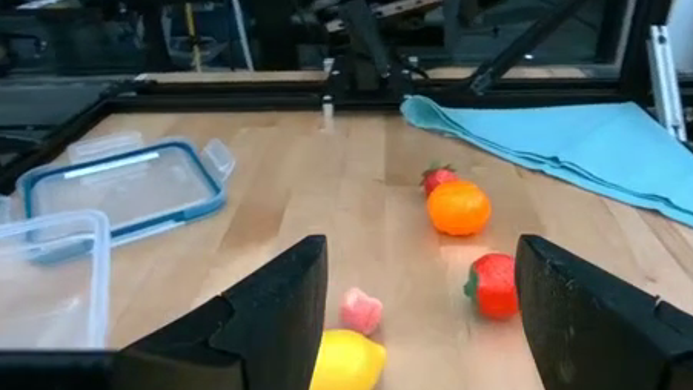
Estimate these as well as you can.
Prompt: What margin of depth does the spot at pixel [420, 100] have over the spot at pixel [165, 341]?
Response: 56 cm.

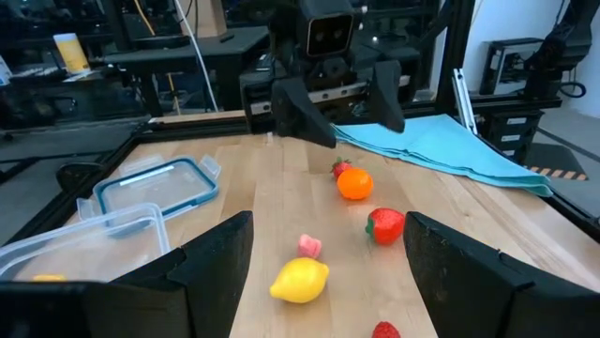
Prompt: What margin of depth does the spot at pixel [444, 141] have over the spot at pixel [444, 235]?
Response: 51 cm.

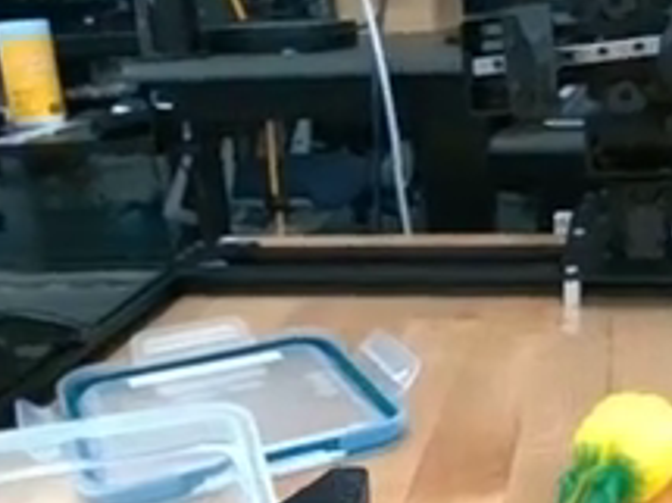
Prompt: What margin of depth does the spot at pixel [70, 92] have over the spot at pixel [501, 367]?
Response: 177 cm.

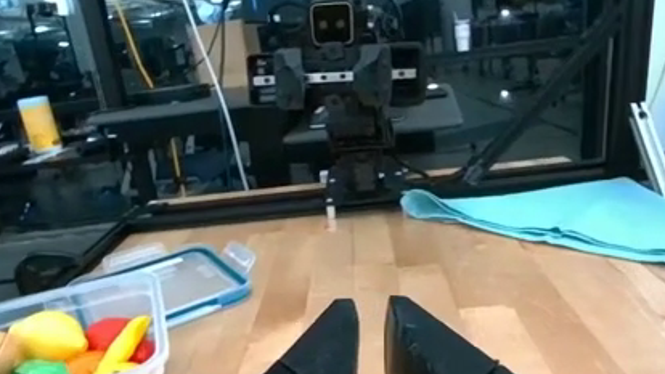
Prompt: What margin of depth does the spot at pixel [251, 37] have over the spot at pixel [114, 297]?
Response: 86 cm.

